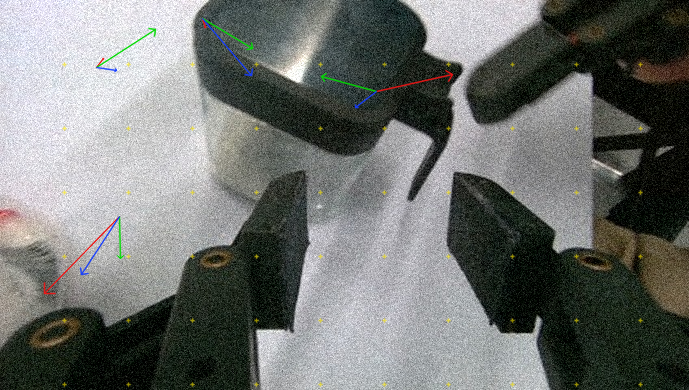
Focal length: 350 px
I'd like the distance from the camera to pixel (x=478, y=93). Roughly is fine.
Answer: 14 centimeters
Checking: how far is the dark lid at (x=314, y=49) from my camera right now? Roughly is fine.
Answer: 13 centimeters
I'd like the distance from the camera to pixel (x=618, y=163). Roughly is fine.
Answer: 127 centimeters
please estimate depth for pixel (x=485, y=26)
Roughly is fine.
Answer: 31 centimeters
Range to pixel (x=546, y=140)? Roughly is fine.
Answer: 26 centimeters
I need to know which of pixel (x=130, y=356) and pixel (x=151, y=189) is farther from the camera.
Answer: pixel (x=151, y=189)
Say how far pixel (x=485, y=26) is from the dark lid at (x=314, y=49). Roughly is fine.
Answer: 25 centimeters
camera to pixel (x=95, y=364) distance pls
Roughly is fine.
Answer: 5 centimeters
